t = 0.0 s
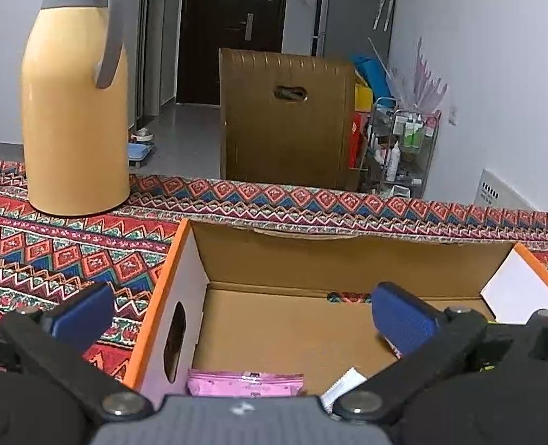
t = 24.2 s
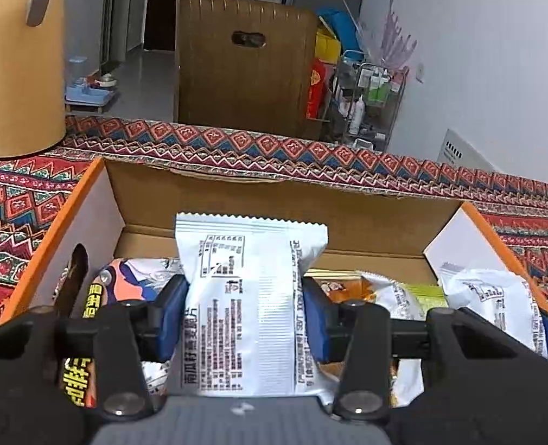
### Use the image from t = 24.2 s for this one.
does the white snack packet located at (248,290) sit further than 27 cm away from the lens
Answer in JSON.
{"result": false}

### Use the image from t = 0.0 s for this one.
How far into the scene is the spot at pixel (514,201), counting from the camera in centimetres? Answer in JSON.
{"result_cm": 124.0}

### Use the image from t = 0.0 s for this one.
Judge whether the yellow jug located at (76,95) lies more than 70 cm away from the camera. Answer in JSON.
{"result": false}

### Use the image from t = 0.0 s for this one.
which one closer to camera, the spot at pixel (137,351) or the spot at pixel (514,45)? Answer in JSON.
{"result": "spot at pixel (137,351)"}

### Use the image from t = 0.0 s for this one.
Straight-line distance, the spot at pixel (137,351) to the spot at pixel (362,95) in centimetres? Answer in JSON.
{"result_cm": 252.1}

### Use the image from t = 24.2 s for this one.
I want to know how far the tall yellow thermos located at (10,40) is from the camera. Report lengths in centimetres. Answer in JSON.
{"result_cm": 32.9}

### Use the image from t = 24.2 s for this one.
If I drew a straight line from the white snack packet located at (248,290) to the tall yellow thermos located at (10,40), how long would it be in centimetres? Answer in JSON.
{"result_cm": 39.1}

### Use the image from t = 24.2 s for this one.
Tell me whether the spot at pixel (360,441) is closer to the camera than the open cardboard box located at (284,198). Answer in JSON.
{"result": true}

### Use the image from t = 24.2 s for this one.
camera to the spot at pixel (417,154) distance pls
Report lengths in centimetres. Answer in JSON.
{"result_cm": 174.8}

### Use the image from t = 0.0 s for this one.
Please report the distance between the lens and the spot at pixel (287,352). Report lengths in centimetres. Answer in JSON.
{"result_cm": 30.9}

